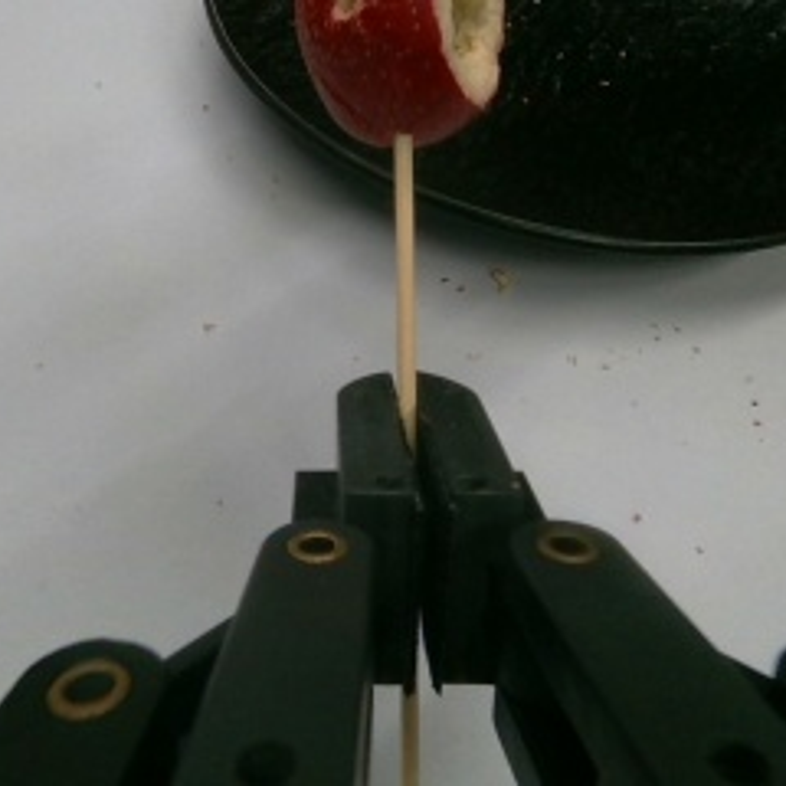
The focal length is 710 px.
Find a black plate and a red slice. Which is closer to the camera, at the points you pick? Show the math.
Black plate: pixel (702, 122), depth ≈ 19.7 cm
Red slice: pixel (401, 57), depth ≈ 8.7 cm
Comparison: 8.7 < 19.7
Closer to the camera: red slice
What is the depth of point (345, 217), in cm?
18.2
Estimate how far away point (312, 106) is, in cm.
17.2
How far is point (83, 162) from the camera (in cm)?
18.7
